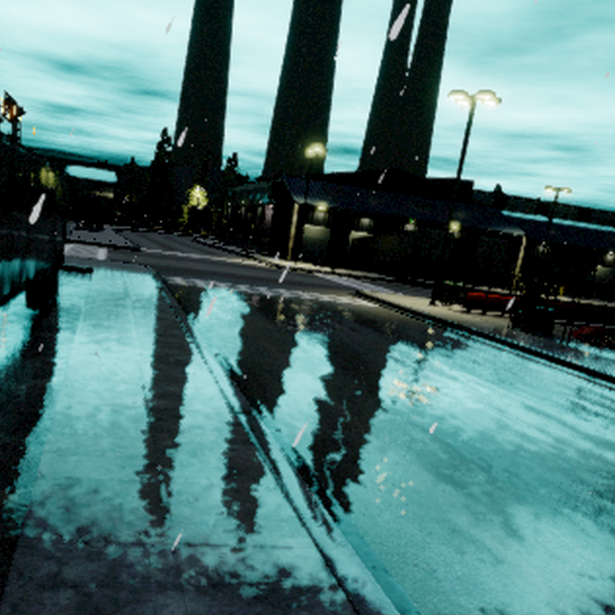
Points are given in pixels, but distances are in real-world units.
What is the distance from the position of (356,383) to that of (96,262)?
20399 mm

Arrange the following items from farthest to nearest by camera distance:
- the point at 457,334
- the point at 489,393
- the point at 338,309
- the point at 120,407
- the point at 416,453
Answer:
the point at 338,309 > the point at 457,334 > the point at 489,393 > the point at 416,453 > the point at 120,407

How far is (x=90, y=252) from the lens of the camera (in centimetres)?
3922

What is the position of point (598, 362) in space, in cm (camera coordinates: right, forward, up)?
(890, 2066, -183)

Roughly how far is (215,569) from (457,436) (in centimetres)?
673

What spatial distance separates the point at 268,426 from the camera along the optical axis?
9182 mm

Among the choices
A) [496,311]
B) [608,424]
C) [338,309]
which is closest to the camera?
[608,424]

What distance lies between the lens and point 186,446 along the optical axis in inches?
285

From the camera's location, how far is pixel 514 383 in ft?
53.3

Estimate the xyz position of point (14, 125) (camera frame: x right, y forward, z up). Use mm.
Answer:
(-21298, 44480, 13045)

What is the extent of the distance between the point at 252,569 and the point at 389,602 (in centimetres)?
107

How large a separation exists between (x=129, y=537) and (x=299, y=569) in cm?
143

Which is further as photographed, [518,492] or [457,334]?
[457,334]

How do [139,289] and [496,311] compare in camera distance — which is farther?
[496,311]

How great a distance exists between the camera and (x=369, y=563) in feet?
18.5

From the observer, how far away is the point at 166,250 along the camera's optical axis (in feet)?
176

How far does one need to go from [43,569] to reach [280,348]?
11915mm

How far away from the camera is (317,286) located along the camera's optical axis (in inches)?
1520

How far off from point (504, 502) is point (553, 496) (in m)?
0.93

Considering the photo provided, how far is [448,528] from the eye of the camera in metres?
6.89

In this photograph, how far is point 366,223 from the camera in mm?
67348

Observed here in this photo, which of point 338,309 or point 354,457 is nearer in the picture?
point 354,457

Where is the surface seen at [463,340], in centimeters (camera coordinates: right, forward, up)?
(543, 2312, -130)
